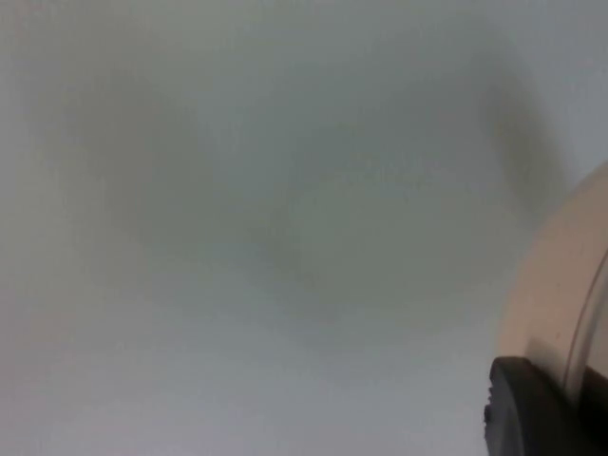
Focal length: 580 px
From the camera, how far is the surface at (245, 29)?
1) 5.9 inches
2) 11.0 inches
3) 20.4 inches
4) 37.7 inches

2) 11.0 inches

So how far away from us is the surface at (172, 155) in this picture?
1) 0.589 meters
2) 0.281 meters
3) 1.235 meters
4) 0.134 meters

2) 0.281 meters

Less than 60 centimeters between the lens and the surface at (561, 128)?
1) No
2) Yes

2) Yes

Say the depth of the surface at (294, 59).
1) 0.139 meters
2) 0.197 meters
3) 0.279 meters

3) 0.279 meters

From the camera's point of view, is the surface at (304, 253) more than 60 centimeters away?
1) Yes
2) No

2) No

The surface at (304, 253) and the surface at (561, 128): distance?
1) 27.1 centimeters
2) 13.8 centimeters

2) 13.8 centimeters

